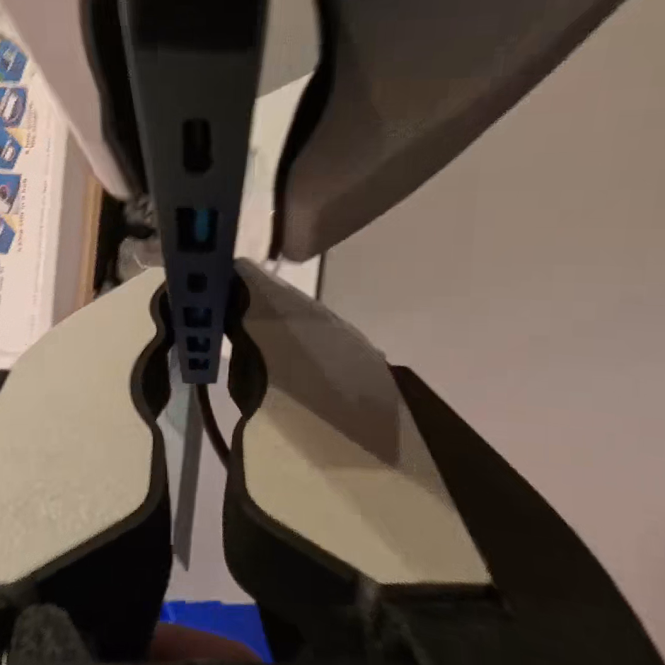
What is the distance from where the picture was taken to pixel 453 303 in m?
0.309

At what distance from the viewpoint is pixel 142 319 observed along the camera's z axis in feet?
0.328

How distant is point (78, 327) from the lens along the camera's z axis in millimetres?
95

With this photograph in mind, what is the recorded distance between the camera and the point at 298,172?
0.214 feet

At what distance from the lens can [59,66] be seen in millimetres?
61

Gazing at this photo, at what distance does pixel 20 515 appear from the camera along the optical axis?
2.49 inches

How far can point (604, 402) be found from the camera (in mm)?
248
